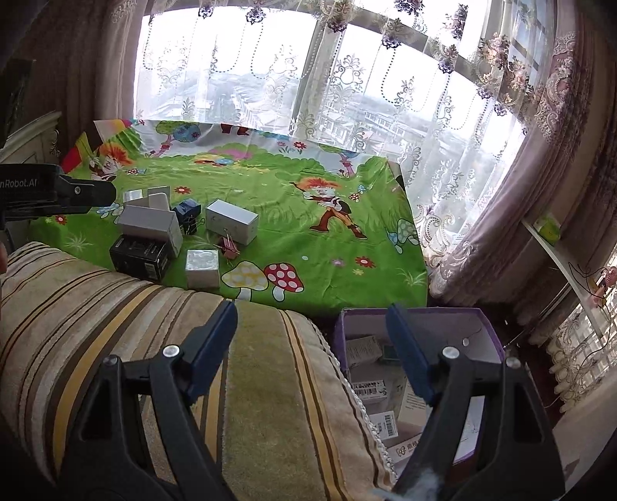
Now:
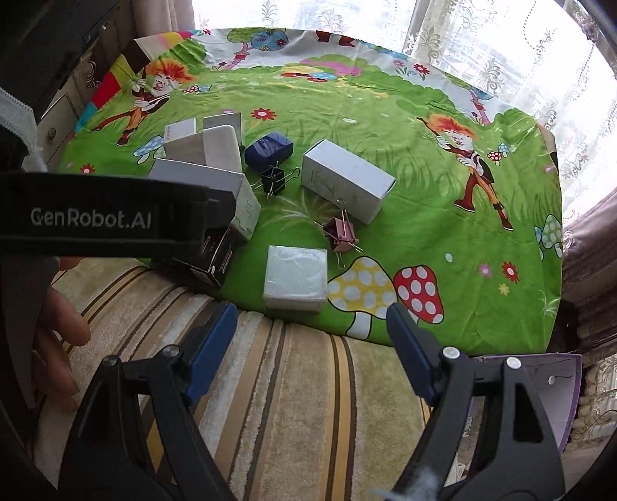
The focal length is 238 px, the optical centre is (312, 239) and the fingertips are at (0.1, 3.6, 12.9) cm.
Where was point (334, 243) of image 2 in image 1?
[223, 251]
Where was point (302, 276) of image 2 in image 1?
[204, 262]
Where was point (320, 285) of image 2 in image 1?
[213, 264]
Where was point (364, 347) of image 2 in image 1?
[246, 303]
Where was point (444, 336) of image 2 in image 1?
[307, 298]
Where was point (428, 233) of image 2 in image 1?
[288, 246]
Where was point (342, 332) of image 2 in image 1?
[233, 297]
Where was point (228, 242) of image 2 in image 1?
[165, 252]
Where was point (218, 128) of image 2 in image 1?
[157, 194]
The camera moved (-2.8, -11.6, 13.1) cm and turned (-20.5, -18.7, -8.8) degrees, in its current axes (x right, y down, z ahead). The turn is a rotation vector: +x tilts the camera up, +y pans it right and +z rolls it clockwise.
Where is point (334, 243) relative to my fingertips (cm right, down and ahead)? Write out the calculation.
Same point in image 1: (223, 251)
Lens distortion: small
Without the rotation = (223, 251) rotated by (20.5, 18.7, 8.8) degrees = (308, 157)
Parallax in y = 157 - 243 = -86 px
Pixels from centre = 157 - 239 = -82 px
Depth = (focal length * move down - pixels from centre * move ahead) / parallax = (238 * (-11.6) - (-82) * 13.1) / (-86) = (-2760.8 - (-1074.2)) / (-86) = -1686.6 / (-86) = 19.6 cm
Right of the camera = (x - centre x) * depth / focal length = (334 - 312) * 19.6 / 238 = 1.8 cm
Down from the camera = (y - centre y) * depth / focal length = (243 - 239) * 19.6 / 238 = 0.3 cm
Offset = (right, down, depth) - fingertips = (1.8, 0.3, 19.6) - (0.1, 3.6, 12.9) = (1.7, -3.3, 6.7) cm
Between the fingers? no
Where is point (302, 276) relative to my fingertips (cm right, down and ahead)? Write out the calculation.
Same point in image 1: (204, 262)
Lens distortion: small
Without the rotation = (204, 262) rotated by (20.5, 18.7, 8.8) degrees = (291, 166)
Parallax in y = 166 - 276 = -110 px
Pixels from centre = 166 - 239 = -73 px
Depth = (focal length * move down - pixels from centre * move ahead) / parallax = (238 * (-11.6) - (-73) * 13.1) / (-110) = (-2760.8 - (-956.3)) / (-110) = -1804.5 / (-110) = 16.4 cm
Right of the camera = (x - centre x) * depth / focal length = (302 - 312) * 16.4 / 238 = -0.7 cm
Down from the camera = (y - centre y) * depth / focal length = (276 - 239) * 16.4 / 238 = 2.5 cm
Offset = (right, down, depth) - fingertips = (-0.7, 2.5, 16.4) - (0.1, 3.6, 12.9) = (-0.8, -1.1, 3.5) cm
Between the fingers? no
